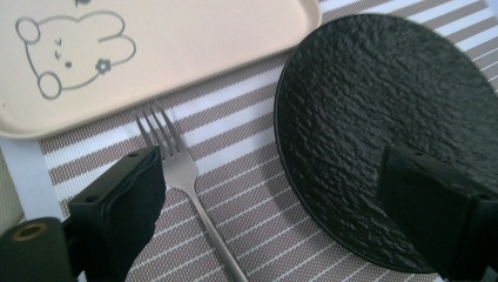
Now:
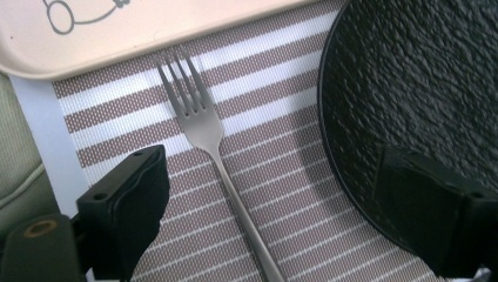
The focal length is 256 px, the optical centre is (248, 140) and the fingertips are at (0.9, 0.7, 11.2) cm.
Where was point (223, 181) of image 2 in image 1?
[200, 216]
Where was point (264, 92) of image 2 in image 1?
[232, 133]
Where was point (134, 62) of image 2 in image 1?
[115, 118]
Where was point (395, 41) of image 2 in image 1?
[334, 85]
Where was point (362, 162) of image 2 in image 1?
[321, 186]
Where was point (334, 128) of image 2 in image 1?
[292, 159]
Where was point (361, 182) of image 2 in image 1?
[322, 204]
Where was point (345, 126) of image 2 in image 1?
[302, 156]
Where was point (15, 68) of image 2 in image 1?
[5, 131]
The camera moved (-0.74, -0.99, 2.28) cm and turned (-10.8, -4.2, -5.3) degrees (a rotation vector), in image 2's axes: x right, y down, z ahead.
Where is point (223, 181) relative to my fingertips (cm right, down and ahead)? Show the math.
In image 1: (200, 216)
Lens distortion: small
Corrected for the turn = (200, 216) rotated by (10.8, 4.2, 5.3) degrees = (216, 162)
Disparity in y = 162 - 181 = -19 px
Pixels from centre = 162 - 140 = 22 px
Depth = (focal length * move down - pixels from centre * move ahead) / disparity = (256 * (-0.99) - 22 * 2.28) / (-19) = (-253.44 - 50.16) / (-19) = -303.6 / (-19) = 16.0 cm
Right of the camera = (x - centre x) * depth / focal length = (223 - 248) * 16.0 / 256 = -1.6 cm
Down from the camera = (y - centre y) * depth / focal length = (181 - 140) * 16.0 / 256 = 2.6 cm
From the fingertips = (right, down, depth) - fingertips = (-1.6, 2.6, 16.0) - (0.9, 0.7, 11.2) = (-2.5, 1.9, 4.8) cm
Between the fingers? no
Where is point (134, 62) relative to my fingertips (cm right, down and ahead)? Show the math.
In image 1: (115, 118)
Lens distortion: small
Corrected for the turn = (115, 118) rotated by (10.8, 4.2, 5.3) degrees = (138, 58)
Disparity in x = 138 - 134 = 4 px, too small to triangulate
Depth ≈ 16.0 cm
Right of the camera = (x - centre x) * depth / focal length = (134 - 248) * 16.0 / 256 = -7.1 cm
Down from the camera = (y - centre y) * depth / focal length = (62 - 140) * 16.0 / 256 = -4.9 cm
From the fingertips = (right, down, depth) - fingertips = (-7.1, -4.9, 16.0) - (0.9, 0.7, 11.2) = (-8.0, -5.6, 4.8) cm
Between the fingers? no
